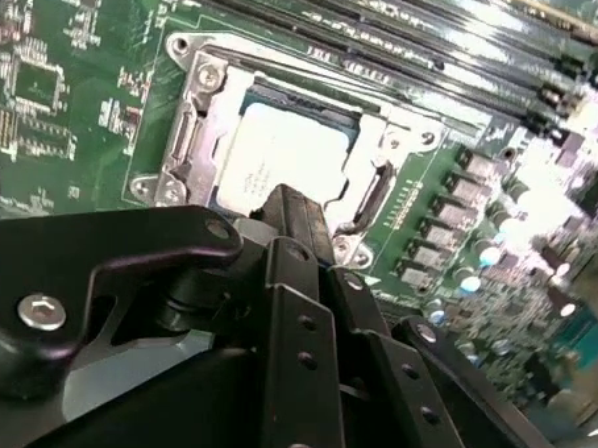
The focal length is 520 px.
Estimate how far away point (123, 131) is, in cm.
19.5
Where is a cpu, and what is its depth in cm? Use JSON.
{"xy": [275, 162], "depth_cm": 19.0}
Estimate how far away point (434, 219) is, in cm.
20.8
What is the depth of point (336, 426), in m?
0.074
